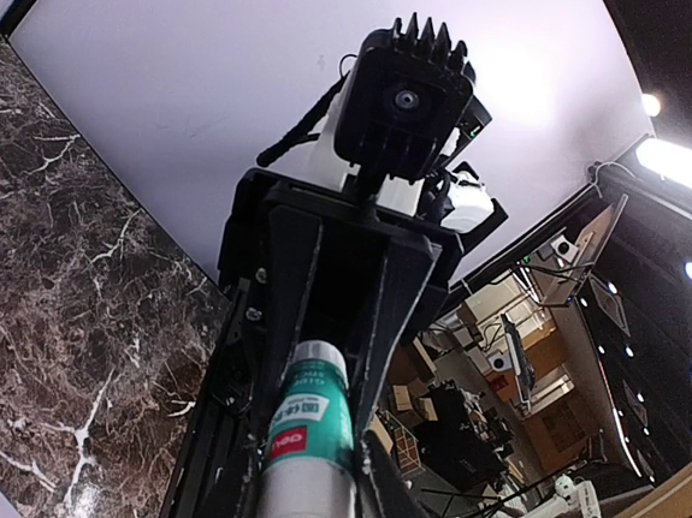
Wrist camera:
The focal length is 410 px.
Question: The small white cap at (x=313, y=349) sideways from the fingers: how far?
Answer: Right by 2 millimeters

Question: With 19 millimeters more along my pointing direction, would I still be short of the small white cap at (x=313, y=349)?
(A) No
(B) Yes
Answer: B

